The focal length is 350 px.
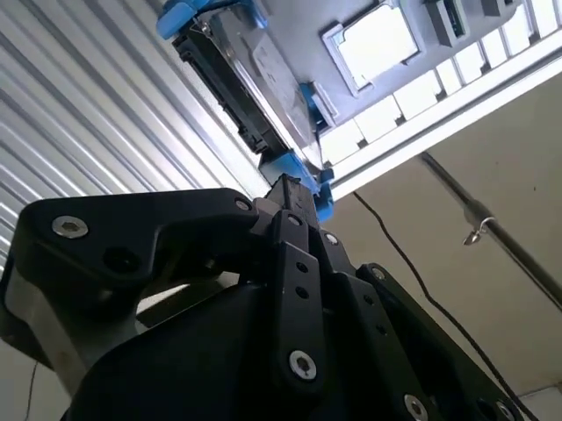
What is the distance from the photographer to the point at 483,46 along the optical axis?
11.15 inches

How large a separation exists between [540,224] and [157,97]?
146.6cm

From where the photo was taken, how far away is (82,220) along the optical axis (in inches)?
2.94

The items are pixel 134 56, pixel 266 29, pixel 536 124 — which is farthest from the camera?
pixel 536 124

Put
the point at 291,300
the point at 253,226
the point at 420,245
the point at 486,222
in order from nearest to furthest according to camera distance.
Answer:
the point at 291,300 < the point at 253,226 < the point at 486,222 < the point at 420,245

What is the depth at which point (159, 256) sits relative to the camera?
9.0cm

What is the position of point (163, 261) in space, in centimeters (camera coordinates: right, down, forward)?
(-3.1, 1.4, 9.3)

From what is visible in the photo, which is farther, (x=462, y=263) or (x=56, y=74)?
(x=462, y=263)

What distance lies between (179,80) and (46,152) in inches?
6.13

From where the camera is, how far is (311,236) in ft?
0.41

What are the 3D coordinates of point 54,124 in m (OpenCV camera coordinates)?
(-0.210, -0.078, 0.321)

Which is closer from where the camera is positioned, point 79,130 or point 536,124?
point 79,130

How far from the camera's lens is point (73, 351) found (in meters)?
0.06

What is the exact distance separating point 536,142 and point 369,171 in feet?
3.60

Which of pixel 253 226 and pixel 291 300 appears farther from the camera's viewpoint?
pixel 253 226

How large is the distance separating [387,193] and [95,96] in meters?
1.07

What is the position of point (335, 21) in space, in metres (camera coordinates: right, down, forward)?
(0.043, -0.144, 0.265)

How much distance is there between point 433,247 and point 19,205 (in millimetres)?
1351

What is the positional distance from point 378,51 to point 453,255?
1.32m

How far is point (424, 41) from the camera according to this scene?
27.2 cm

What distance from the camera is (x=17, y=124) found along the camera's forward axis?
321mm

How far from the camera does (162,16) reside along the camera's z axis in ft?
0.43

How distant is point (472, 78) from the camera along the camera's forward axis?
298 millimetres
